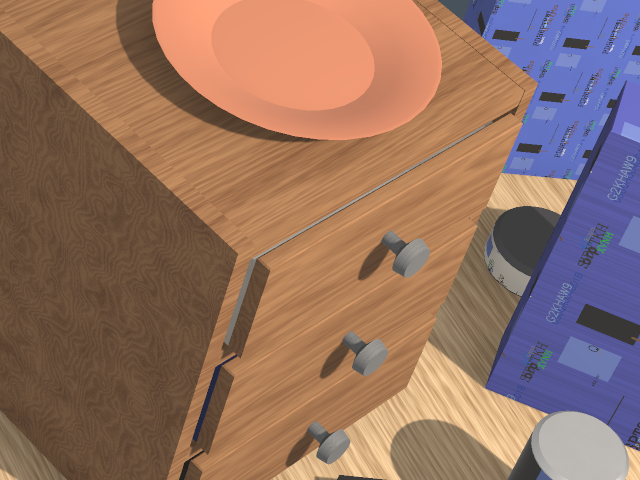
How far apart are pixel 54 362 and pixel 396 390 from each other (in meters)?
0.293

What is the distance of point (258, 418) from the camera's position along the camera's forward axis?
1326mm

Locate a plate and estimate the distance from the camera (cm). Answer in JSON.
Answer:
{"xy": [305, 61], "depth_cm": 127.5}

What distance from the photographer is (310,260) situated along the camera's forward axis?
120.5cm

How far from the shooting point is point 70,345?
1326mm

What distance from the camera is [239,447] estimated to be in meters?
1.337

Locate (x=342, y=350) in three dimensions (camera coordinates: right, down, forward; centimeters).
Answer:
(1.6, 7.7, 135.8)

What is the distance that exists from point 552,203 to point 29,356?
22.05 inches

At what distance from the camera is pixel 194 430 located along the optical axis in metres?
1.287

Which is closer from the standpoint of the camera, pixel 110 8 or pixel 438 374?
pixel 110 8

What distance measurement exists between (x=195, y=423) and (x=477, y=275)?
43.8cm

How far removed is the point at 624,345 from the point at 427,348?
172mm

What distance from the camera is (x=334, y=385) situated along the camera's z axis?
139.6 centimetres

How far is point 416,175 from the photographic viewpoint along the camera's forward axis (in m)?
1.257

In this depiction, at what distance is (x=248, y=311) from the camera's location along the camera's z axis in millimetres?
1202

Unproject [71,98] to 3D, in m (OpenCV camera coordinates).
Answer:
(-0.154, -0.087, 1.204)

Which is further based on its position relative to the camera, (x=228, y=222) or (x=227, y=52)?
(x=227, y=52)
